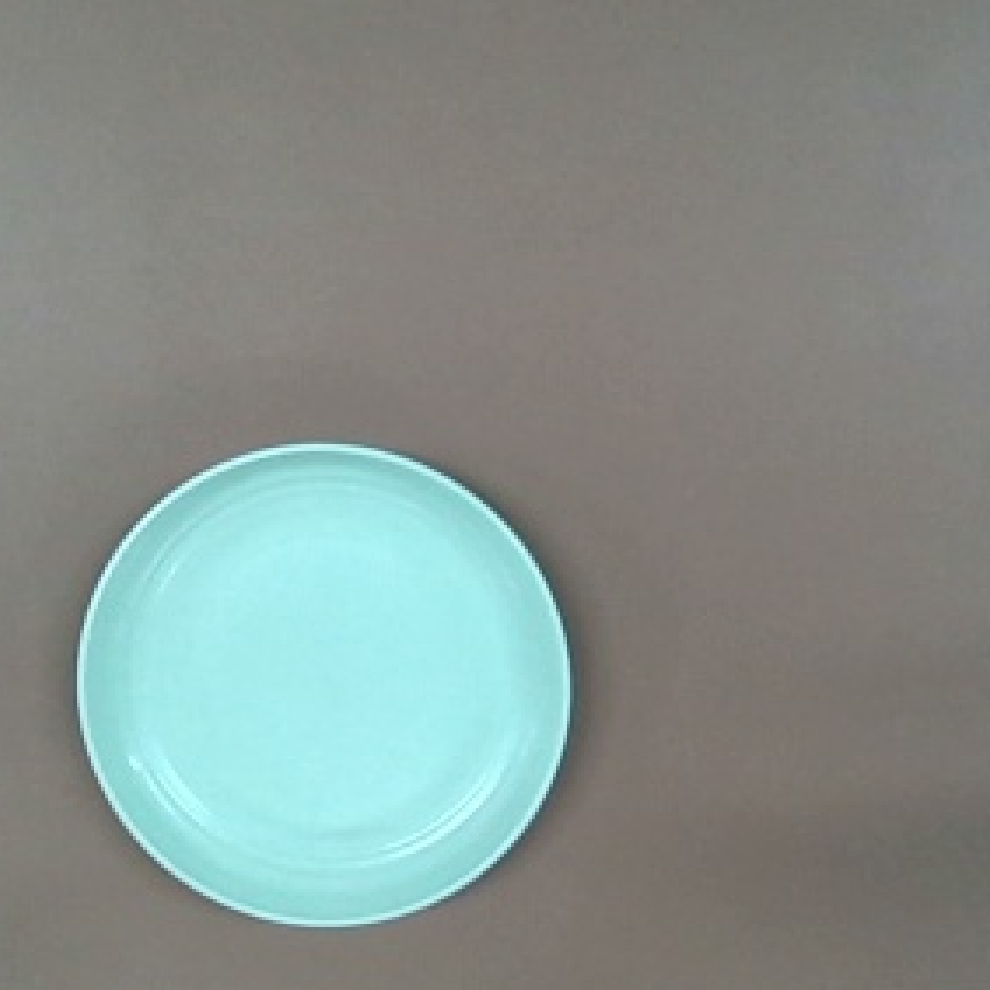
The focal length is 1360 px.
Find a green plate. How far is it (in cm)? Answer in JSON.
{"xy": [330, 683], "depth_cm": 56.7}
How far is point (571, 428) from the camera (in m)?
0.56
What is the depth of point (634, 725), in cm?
57.3
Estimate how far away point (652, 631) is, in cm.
56.7
